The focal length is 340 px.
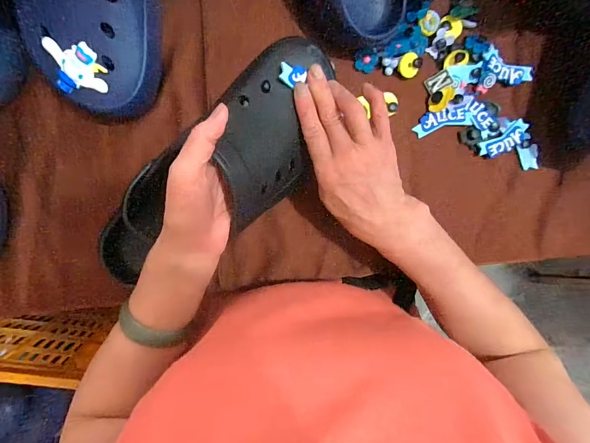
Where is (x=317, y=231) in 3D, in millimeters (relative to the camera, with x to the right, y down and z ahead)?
(23, 10, 374)

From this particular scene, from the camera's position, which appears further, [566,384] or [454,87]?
[454,87]

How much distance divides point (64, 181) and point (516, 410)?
42.5 cm

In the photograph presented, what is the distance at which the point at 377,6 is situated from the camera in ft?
1.120

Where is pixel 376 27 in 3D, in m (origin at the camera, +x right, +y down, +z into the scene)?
(0.082, -0.196, 0.352)

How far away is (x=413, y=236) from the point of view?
11.89 inches

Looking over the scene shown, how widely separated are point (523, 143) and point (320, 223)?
238mm

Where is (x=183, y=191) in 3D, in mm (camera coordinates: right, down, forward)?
(-82, -22, 248)

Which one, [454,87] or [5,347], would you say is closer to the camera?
[454,87]

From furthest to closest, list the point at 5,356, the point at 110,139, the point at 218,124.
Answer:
the point at 5,356 → the point at 110,139 → the point at 218,124

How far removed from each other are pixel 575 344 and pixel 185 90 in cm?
134.1

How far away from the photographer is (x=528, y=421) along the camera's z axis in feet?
0.716

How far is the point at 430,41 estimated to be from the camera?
0.372 metres

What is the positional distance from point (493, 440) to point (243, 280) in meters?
0.246

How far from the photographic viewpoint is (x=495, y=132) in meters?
0.381

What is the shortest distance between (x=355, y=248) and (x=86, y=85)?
300 mm

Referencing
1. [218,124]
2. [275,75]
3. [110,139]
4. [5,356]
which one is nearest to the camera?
[218,124]

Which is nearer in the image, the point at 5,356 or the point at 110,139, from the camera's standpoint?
the point at 110,139

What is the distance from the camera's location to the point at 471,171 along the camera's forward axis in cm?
41.9

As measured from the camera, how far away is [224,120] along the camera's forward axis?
244 mm

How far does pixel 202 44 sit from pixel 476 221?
0.367 metres

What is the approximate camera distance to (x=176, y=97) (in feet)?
1.131

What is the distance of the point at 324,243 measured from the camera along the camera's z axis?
37.6 centimetres
